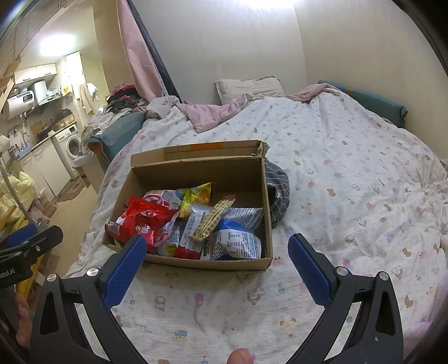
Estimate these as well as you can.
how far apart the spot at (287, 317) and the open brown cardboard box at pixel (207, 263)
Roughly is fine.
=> 15 cm
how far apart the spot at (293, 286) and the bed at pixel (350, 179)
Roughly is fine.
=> 32 cm
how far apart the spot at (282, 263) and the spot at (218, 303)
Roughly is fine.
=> 13 cm
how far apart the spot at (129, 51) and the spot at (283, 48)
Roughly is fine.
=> 141 cm
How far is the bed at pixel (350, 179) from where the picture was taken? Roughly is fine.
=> 36 cm
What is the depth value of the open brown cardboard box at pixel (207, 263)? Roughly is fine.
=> 22 cm
